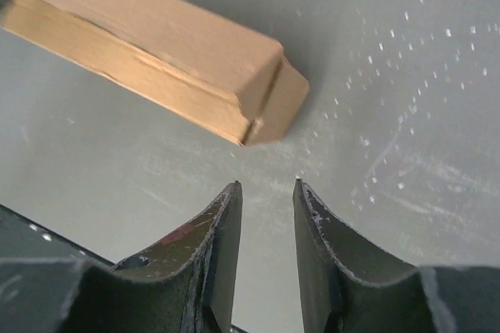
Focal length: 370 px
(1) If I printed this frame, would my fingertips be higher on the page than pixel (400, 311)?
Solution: Yes.
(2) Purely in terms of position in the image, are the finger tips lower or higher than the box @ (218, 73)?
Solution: Lower.
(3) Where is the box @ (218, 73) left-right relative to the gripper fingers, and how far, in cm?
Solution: 2.4 centimeters to the left.
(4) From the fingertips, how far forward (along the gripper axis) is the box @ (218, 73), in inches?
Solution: 2.2 inches.
